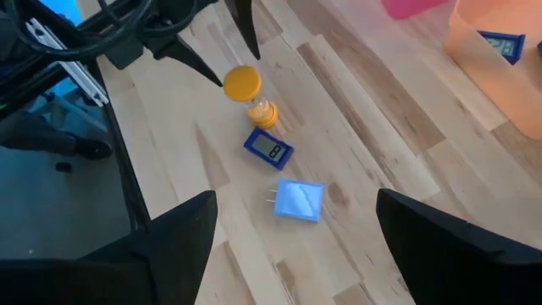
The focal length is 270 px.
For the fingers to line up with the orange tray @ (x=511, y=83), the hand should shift 24.9 centimetres to the right.
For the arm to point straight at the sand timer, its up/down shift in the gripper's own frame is 2.4 centimetres up.
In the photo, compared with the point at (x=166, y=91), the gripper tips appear lower.
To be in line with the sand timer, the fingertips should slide 4.8 centimetres to the left.
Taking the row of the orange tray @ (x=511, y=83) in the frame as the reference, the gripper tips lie below it.
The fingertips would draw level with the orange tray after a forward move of 21.1 centimetres.
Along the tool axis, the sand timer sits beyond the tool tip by 22.6 centimetres.
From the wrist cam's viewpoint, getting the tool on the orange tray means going up.
